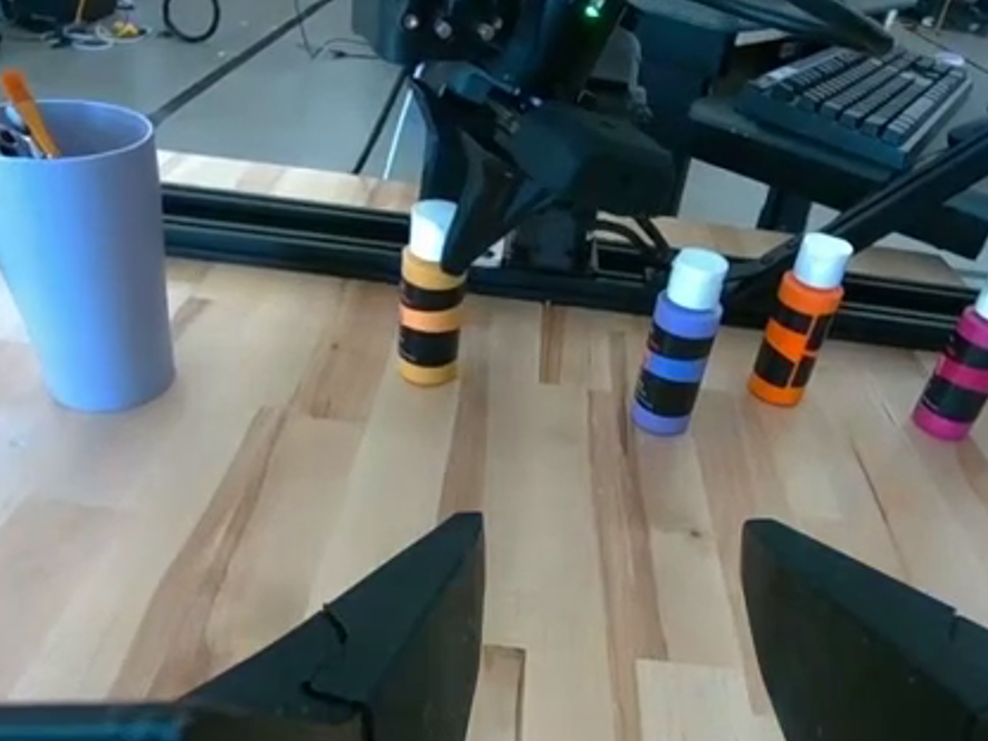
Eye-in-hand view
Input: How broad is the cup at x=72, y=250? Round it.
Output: roughly 0.07 meters
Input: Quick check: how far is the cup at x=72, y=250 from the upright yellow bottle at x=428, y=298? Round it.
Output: roughly 0.16 meters
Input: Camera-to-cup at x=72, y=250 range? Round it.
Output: roughly 0.32 meters
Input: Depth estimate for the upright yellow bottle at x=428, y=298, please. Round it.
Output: roughly 0.40 meters
